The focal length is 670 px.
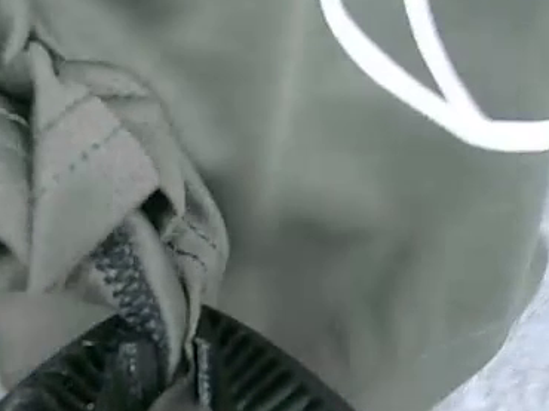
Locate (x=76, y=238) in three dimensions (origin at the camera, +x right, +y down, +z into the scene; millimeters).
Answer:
(-34, 6, 112)

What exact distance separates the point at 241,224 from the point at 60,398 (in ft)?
0.20

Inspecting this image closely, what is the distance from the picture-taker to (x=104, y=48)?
0.425ft

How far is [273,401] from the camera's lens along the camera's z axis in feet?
0.33

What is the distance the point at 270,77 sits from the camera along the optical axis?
141 mm

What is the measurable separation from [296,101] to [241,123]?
13 mm

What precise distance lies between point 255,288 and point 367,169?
3.7 cm

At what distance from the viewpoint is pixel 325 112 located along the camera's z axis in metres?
0.15

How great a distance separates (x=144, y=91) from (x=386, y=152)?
0.189 ft

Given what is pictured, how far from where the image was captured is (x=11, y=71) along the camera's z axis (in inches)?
4.57

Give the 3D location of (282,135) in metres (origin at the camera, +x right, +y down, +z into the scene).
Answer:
(0.002, -0.015, 0.145)

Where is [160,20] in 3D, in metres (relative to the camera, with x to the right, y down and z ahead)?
(-0.022, -0.036, 0.131)

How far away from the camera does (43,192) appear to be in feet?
0.36

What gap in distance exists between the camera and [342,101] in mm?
149

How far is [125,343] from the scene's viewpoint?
11.5cm

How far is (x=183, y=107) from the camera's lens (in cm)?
13.8
